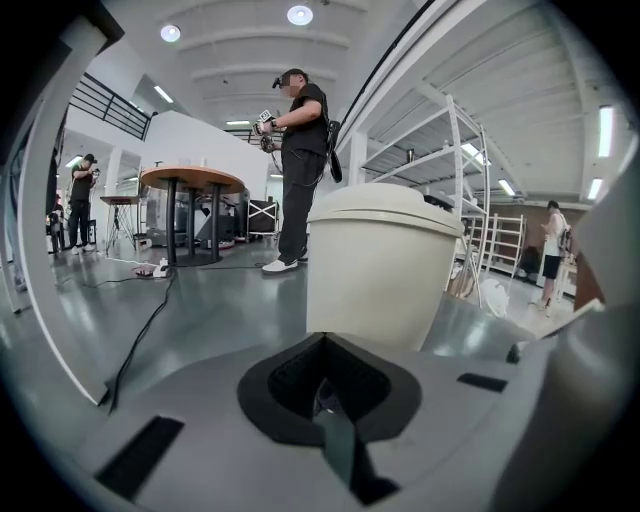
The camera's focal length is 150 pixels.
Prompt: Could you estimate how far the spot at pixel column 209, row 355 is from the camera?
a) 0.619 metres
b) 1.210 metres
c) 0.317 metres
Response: c)

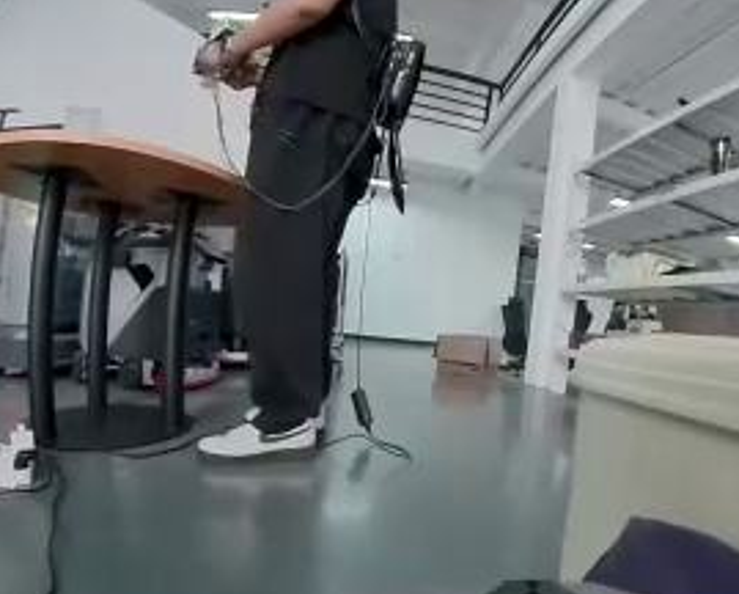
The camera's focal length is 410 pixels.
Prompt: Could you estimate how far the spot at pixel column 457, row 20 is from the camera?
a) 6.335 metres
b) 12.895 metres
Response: a)

